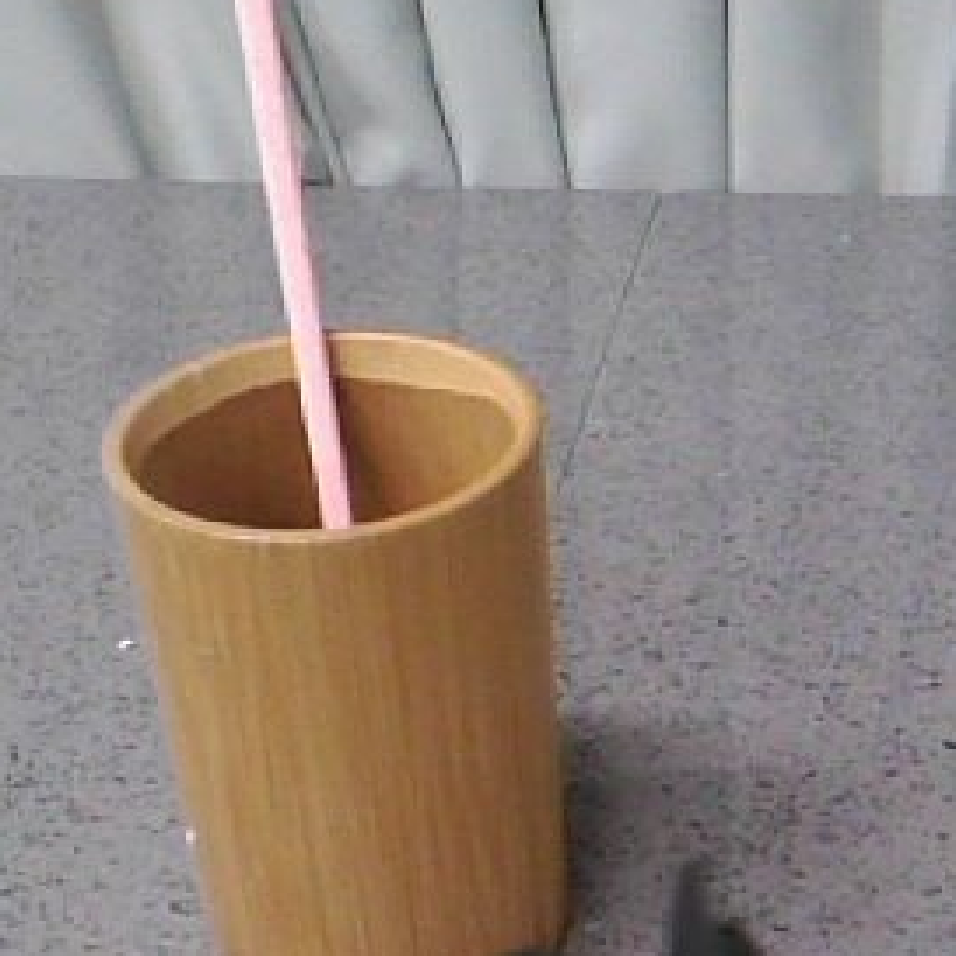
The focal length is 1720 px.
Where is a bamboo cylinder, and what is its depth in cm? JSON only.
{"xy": [351, 677], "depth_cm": 30.8}
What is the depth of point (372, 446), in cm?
36.0
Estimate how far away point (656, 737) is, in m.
0.45
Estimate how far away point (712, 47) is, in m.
0.71
